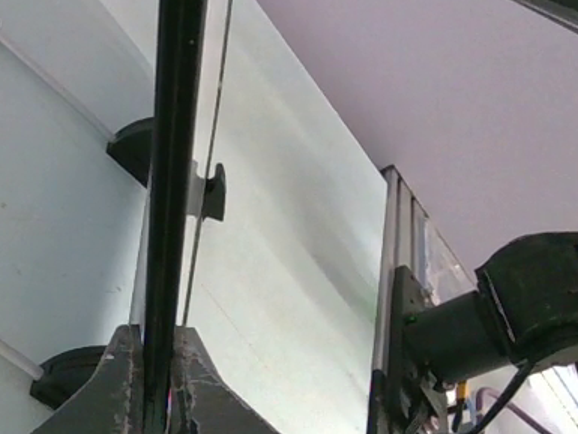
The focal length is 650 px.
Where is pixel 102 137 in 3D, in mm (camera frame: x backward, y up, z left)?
(-335, 42, 99)

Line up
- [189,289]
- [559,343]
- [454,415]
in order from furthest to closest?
1. [454,415]
2. [559,343]
3. [189,289]

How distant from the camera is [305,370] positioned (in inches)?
15.53

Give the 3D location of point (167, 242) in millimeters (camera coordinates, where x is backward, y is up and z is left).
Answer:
(-102, -4, 20)

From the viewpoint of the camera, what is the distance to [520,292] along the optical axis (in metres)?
0.483

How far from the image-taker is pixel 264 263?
420 mm

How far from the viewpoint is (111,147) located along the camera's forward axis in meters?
0.332

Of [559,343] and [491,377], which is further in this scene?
[491,377]

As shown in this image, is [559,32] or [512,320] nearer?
[512,320]

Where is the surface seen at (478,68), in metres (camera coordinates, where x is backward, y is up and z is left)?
(-0.734, 0.154, -0.192)

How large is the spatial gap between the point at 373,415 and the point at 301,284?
0.099m

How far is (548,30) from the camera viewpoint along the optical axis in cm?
71.0

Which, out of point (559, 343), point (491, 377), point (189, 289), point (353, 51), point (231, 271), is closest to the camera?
point (189, 289)

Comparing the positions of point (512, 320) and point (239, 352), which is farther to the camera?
point (512, 320)

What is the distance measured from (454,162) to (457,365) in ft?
1.070

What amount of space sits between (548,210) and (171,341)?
2.451 ft

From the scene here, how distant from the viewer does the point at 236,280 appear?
0.378 metres

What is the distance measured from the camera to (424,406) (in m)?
0.489

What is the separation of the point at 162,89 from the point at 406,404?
0.426 metres

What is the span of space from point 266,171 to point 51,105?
210 millimetres

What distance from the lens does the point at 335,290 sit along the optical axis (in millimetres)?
492

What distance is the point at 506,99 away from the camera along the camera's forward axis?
0.746 meters

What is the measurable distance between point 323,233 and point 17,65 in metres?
0.290
